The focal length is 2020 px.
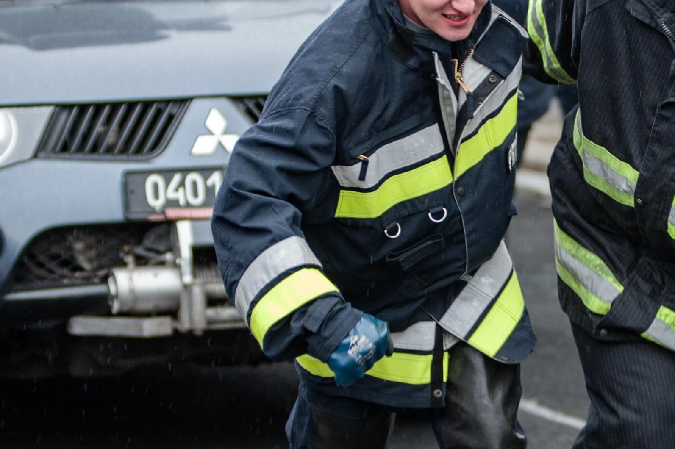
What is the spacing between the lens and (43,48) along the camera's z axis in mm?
6432

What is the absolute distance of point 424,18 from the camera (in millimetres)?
4196

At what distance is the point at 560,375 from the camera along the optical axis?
765cm

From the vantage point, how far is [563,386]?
7463 millimetres

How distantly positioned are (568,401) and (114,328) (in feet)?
6.10

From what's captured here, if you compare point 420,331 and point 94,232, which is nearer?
point 420,331

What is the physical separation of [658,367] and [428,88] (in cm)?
77

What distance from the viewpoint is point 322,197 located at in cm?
423

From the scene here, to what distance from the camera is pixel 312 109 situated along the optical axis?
412 centimetres

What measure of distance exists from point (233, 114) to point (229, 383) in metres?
1.75

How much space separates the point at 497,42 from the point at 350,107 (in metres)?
0.40

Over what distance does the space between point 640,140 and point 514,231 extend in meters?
6.89

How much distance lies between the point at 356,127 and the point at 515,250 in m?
6.36

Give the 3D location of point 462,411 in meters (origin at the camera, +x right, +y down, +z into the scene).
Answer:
(0.27, 0.40, 4.31)

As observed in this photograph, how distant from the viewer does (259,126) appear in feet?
13.7

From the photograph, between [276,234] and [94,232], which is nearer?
[276,234]

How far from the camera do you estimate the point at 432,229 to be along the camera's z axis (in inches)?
170

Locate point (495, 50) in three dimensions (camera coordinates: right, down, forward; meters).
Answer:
(0.34, -0.38, 4.36)

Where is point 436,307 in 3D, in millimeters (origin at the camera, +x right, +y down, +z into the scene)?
(211, 178, 4343)

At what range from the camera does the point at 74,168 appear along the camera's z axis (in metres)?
6.20
